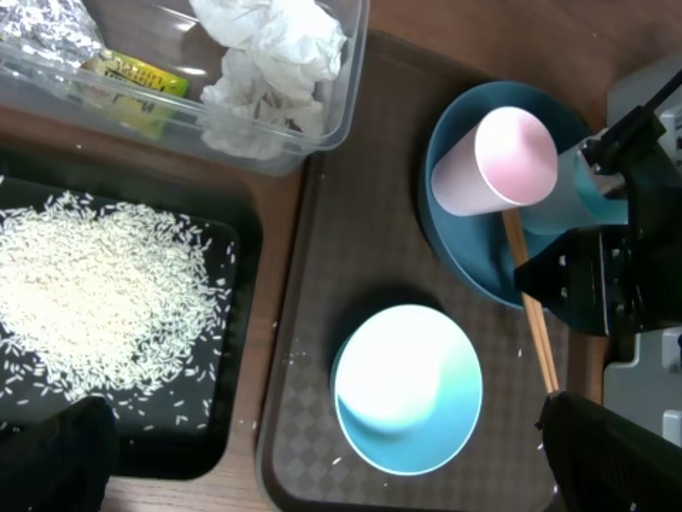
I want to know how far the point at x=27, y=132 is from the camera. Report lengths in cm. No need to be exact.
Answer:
Looking through the camera, the point at x=27, y=132 is about 31 centimetres away.
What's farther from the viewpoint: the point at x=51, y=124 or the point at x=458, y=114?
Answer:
As for the point at x=51, y=124 and the point at x=458, y=114, the farther away is the point at x=458, y=114.
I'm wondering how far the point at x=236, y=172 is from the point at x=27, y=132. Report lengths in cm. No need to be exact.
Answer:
The point at x=27, y=132 and the point at x=236, y=172 are 15 centimetres apart.
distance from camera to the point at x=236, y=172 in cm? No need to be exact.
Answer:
The point at x=236, y=172 sits 36 centimetres from the camera.
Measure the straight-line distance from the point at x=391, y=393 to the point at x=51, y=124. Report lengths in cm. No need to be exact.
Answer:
The point at x=391, y=393 and the point at x=51, y=124 sit about 33 centimetres from each other.
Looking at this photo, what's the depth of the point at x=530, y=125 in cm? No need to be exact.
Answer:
The camera is separated from the point at x=530, y=125 by 36 centimetres.
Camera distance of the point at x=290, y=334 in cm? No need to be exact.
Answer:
The point at x=290, y=334 is at a depth of 35 centimetres.
